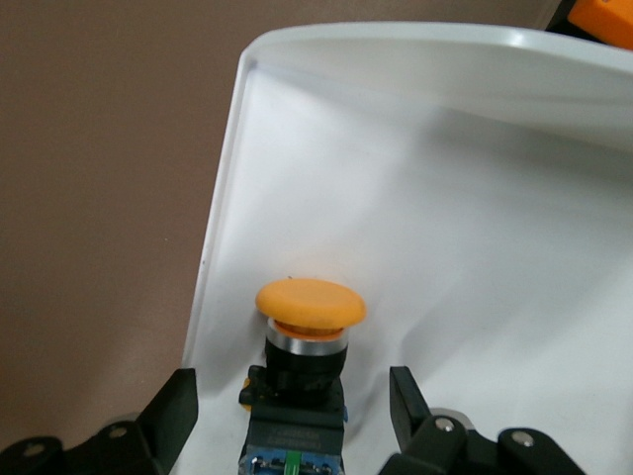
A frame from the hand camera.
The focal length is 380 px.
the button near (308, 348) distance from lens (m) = 0.136
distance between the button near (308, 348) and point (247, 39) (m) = 0.305
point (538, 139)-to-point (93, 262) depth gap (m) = 0.212
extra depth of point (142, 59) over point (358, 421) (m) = 0.166
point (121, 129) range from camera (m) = 0.348
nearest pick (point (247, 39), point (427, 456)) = point (427, 456)
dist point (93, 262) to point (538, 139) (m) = 0.375
